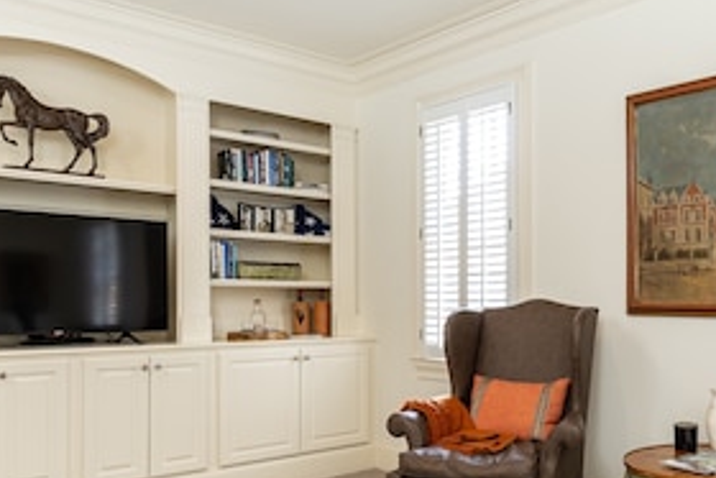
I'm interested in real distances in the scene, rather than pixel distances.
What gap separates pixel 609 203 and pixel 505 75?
1.08m

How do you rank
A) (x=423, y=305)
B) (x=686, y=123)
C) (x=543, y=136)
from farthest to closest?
(x=423, y=305) > (x=543, y=136) > (x=686, y=123)

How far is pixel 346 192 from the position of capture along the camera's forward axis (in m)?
5.50

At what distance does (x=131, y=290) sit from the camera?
15.5ft

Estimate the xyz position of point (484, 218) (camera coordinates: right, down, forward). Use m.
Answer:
(0.76, -0.12, 4.42)

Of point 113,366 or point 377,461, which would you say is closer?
point 113,366

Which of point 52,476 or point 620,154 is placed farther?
point 52,476

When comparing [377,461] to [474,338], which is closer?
[474,338]

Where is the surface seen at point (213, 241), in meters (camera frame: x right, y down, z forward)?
(-0.84, 0.03, 5.09)

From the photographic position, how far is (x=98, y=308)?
4.62m

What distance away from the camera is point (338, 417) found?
203 inches

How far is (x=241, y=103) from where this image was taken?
204 inches

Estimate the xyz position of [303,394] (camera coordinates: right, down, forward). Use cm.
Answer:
(-32, 102, 503)

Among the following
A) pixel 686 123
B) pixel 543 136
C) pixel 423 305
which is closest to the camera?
pixel 686 123

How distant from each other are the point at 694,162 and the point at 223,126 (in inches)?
127

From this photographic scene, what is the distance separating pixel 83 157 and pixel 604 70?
120 inches

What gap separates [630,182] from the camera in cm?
351

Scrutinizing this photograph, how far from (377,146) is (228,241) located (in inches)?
45.9

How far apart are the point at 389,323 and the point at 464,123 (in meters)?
1.44

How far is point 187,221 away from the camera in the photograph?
193 inches

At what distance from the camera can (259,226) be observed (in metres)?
5.23

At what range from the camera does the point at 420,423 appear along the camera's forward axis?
131 inches

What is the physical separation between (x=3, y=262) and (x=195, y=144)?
1.21 meters
